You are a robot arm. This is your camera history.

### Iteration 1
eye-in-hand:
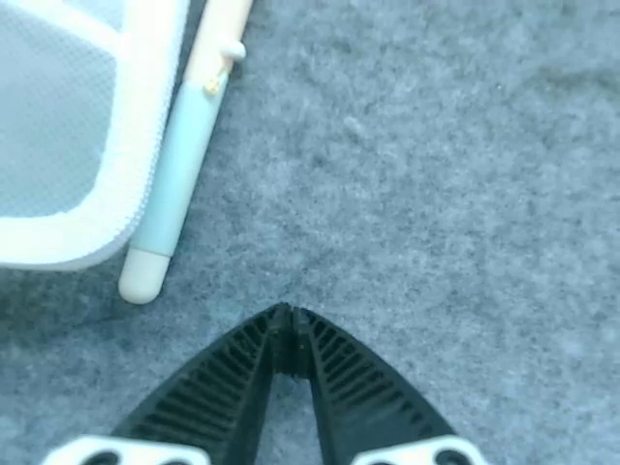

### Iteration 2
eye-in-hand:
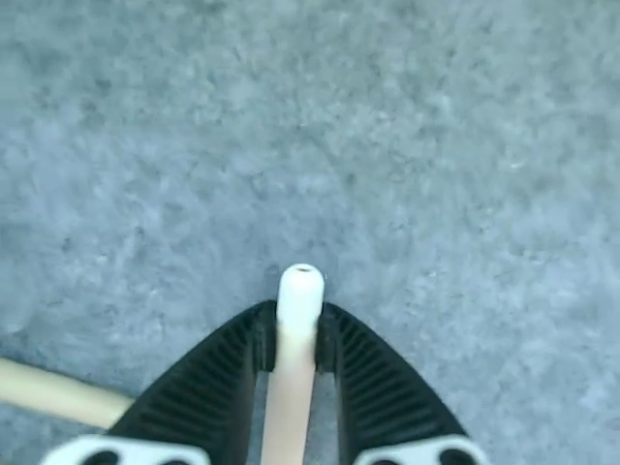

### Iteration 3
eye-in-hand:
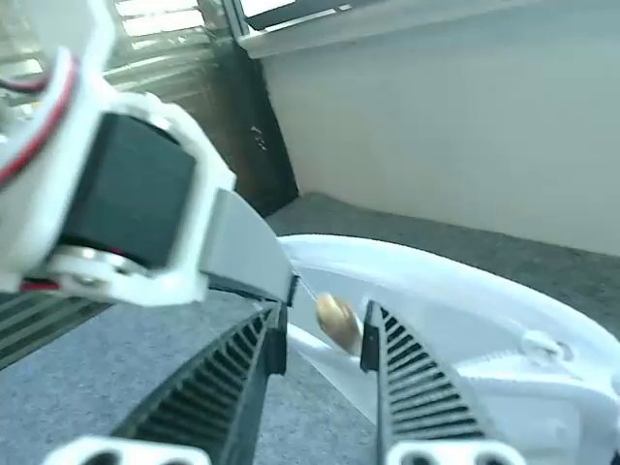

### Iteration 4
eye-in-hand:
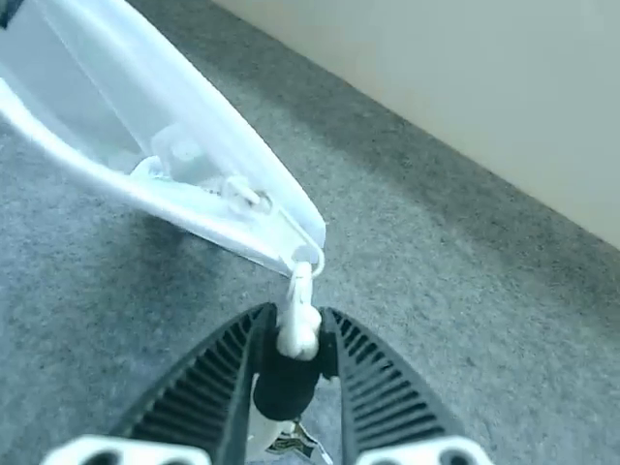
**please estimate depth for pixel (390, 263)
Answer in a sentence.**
Relative to the camera, pixel (390, 263) sits at a depth of 12.8 in.

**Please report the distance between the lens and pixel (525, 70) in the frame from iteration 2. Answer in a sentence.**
Pixel (525, 70) in the frame from iteration 2 sits 4.0 in from the camera.

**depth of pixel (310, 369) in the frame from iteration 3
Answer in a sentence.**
The depth of pixel (310, 369) in the frame from iteration 3 is 15.3 in.

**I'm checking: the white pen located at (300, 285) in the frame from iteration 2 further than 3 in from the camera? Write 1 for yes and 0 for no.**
1

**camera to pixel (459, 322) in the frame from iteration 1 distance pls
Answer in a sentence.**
Pixel (459, 322) in the frame from iteration 1 lies at roughly 4.9 in from the camera.

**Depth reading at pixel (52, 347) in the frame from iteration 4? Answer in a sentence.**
The depth of pixel (52, 347) in the frame from iteration 4 is 9.1 in.

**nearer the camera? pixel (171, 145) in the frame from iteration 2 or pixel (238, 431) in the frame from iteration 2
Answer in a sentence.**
Checking pixel (171, 145) in the frame from iteration 2 against pixel (238, 431) in the frame from iteration 2, the one with less depth is pixel (238, 431) in the frame from iteration 2.

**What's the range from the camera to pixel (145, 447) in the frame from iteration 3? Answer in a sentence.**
From the lens, pixel (145, 447) in the frame from iteration 3 is about 2.8 in away.

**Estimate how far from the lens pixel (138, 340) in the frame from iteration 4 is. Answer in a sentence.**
Pixel (138, 340) in the frame from iteration 4 has a depth from the camera of 9.6 in.

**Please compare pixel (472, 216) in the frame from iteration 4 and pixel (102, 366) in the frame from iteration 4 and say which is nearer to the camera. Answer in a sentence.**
Of pixel (472, 216) in the frame from iteration 4 and pixel (102, 366) in the frame from iteration 4, the shallower in depth is pixel (102, 366) in the frame from iteration 4.

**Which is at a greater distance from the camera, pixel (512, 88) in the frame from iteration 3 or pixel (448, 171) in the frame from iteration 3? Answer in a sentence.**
Comparing pixel (448, 171) in the frame from iteration 3 and pixel (512, 88) in the frame from iteration 3, the more distant object is pixel (448, 171) in the frame from iteration 3.

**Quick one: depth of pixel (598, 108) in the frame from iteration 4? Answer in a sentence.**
Measured from the camera, pixel (598, 108) in the frame from iteration 4 is 13.9 in away.

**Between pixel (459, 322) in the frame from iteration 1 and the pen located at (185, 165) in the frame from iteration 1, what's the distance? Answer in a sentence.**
In the real scene, pixel (459, 322) in the frame from iteration 1 and the pen located at (185, 165) in the frame from iteration 1 are separated by 3.5 in, point to point.

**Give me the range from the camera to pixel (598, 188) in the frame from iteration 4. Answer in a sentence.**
Pixel (598, 188) in the frame from iteration 4 lies at roughly 15.1 in from the camera.

